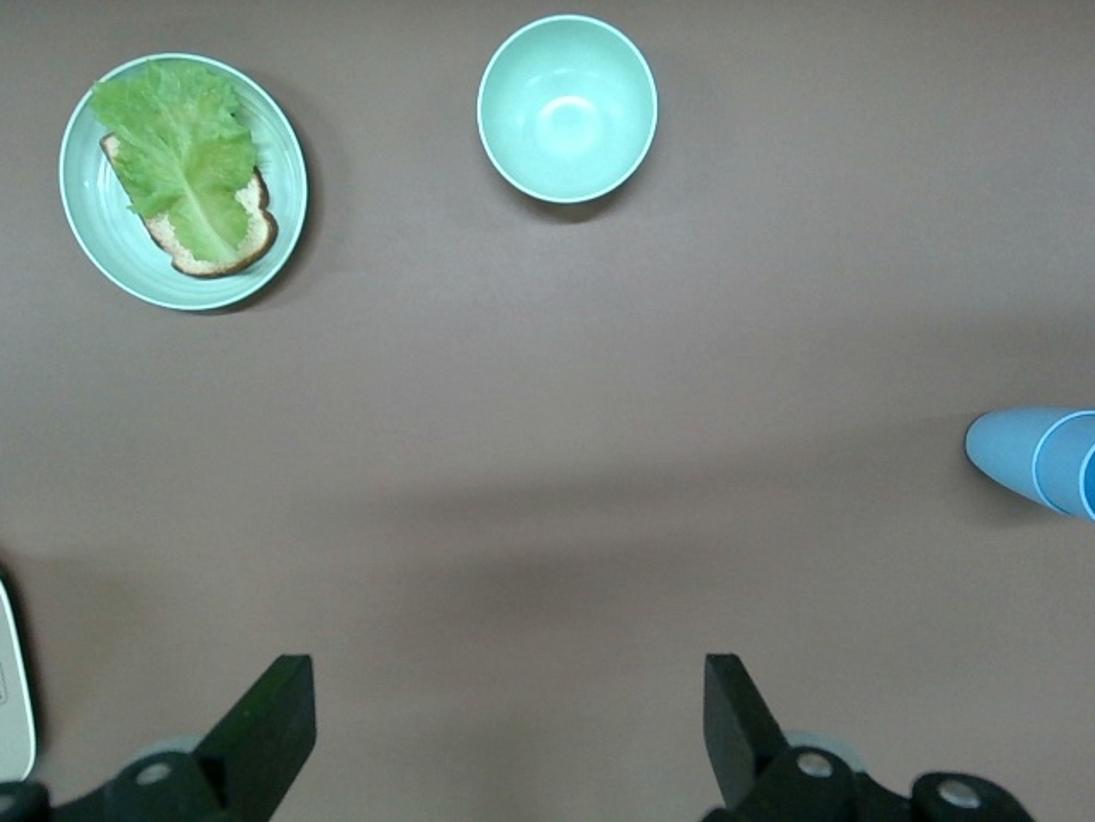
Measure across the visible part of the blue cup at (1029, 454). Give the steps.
Real span ≈ 7.4 cm
Edges: (1029, 408), (1029, 499)
Span in pixels = 499 − 408 = 91 px
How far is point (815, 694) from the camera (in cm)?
61.4
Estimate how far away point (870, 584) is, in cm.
60.1
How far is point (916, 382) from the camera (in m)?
0.58
